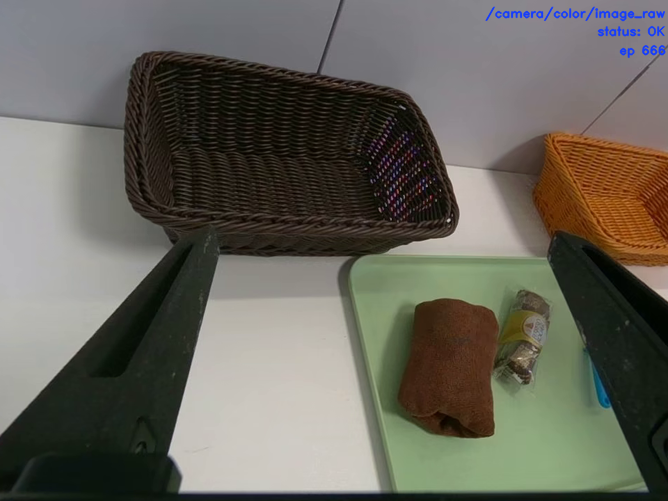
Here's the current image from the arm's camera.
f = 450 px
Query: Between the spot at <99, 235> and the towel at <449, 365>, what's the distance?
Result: 33.6 cm
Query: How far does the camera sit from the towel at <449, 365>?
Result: 38.0 cm
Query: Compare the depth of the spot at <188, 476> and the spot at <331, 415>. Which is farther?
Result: The spot at <331, 415>
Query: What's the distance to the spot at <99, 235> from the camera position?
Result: 41.7 cm
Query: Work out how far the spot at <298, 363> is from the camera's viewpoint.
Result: 40.5 cm
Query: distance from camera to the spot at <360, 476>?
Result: 36.6 cm
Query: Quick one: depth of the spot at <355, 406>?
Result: 39.8 cm
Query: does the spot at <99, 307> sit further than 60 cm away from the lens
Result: No
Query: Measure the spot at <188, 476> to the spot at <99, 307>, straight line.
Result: 15.8 cm
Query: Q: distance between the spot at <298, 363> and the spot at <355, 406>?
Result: 6.3 cm
